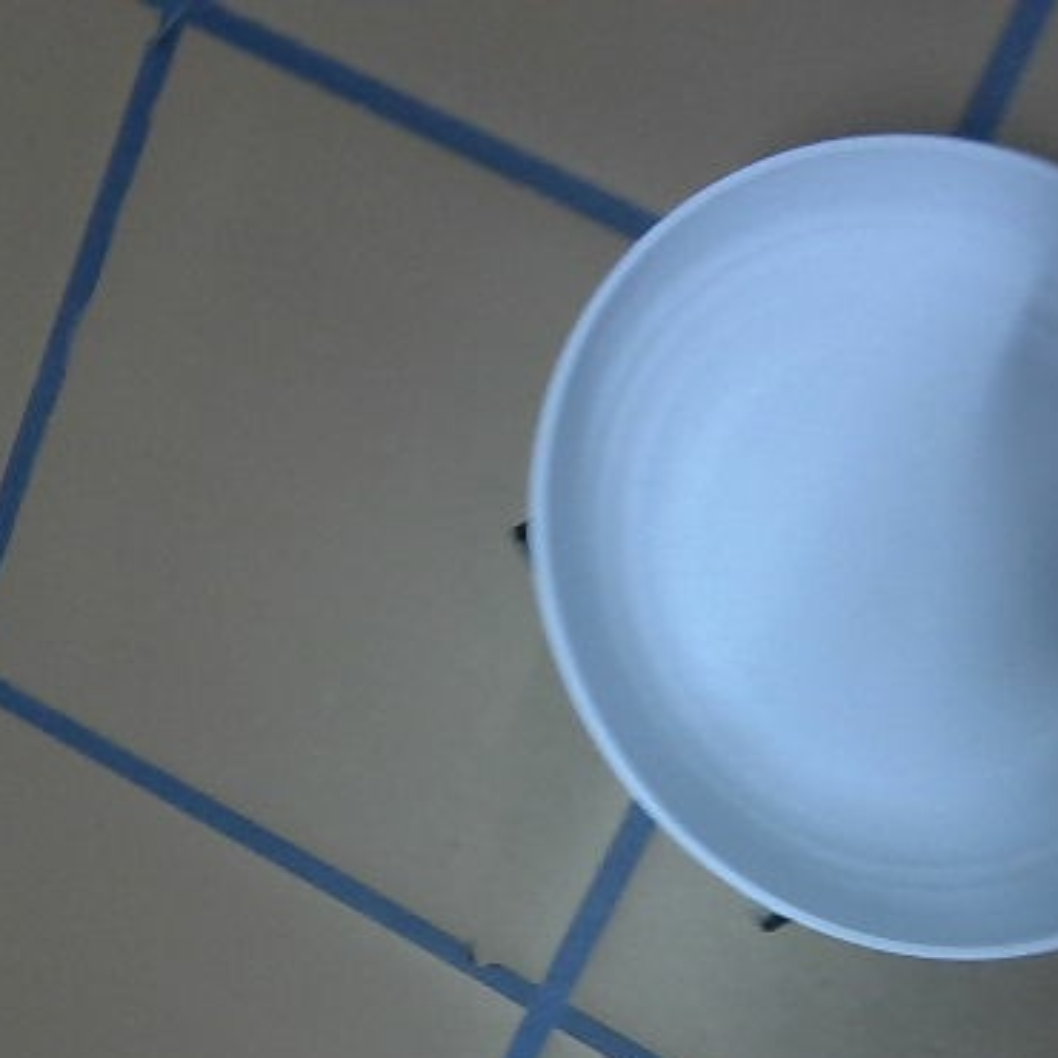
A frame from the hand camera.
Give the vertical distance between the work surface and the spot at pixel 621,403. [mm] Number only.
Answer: 18
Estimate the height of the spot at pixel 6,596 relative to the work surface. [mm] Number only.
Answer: 0
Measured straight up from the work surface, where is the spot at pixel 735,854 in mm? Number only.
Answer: 39
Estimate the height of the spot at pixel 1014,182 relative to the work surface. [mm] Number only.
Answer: 22
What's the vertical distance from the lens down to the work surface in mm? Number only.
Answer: 379
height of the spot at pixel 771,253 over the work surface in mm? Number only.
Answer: 17
